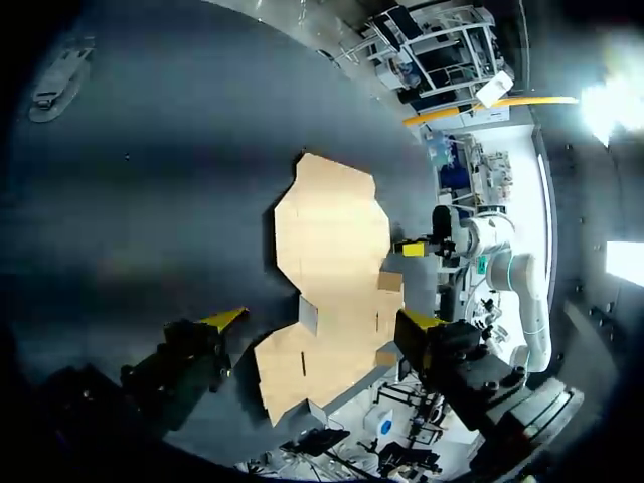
farther object (the point at <379, 81> | the point at <343, 141>): the point at <379, 81>
less depth (the point at <345, 61> vs the point at <322, 206>): the point at <322, 206>
estimated depth of the point at <463, 210>: 12 feet
depth of the point at <442, 94>: 8 feet
the point at <442, 177> distance to camera: 13 feet
